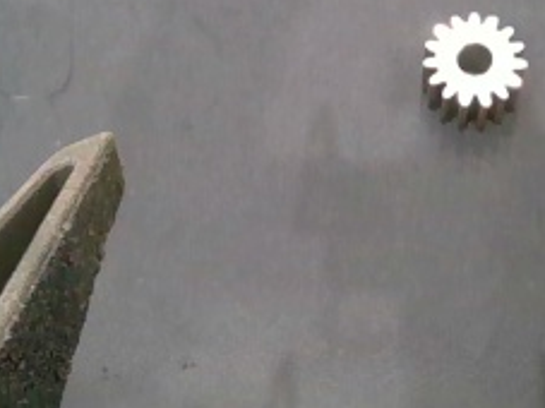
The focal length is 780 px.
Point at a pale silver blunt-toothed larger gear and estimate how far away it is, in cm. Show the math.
Pixel: (474, 63)
Opposite edges: (459, 122), (486, 18)
Size in pixels = sqrt((486 - 459)**2 + (122 - 18)**2) = 107 px
Real size ~ 4.4 cm
Distance from the camera = focal length * real size / size in pixels = 780 * 4.4 / 107 = 32.1 cm
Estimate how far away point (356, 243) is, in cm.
32.6
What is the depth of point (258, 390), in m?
0.31
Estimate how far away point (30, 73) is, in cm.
35.6
